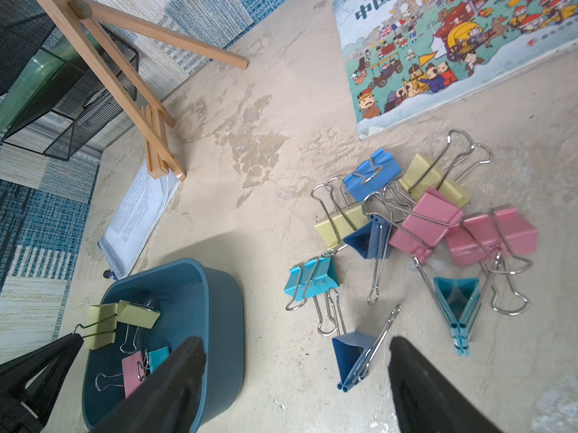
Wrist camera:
Q: What distance is pixel column 175, row 414 from the camera at in inches?
A: 3.2 in
Q: Tell me the distance from the camera to pixel column 168, row 229. (in inches)
A: 17.5 in
Q: Say whether pixel column 373, row 242 is located less than 3.3 in from the camera that shot this. Reply YES or NO.
A: NO
Q: What is the distance between the camera and pixel column 471, row 178 in inches?
A: 8.0 in
Q: Camera distance of pixel column 133, row 238 in inches?
A: 19.5 in
